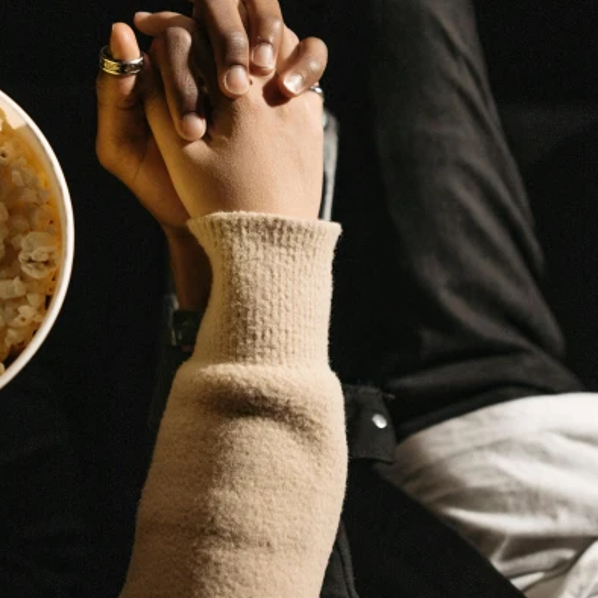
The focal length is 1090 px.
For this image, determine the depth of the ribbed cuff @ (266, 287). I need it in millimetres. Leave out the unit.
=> 549
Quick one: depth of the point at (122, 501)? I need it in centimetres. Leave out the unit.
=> 77.7
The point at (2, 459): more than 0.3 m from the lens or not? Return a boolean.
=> True
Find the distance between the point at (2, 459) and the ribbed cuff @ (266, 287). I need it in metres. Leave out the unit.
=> 0.265
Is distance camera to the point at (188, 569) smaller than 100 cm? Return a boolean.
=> True
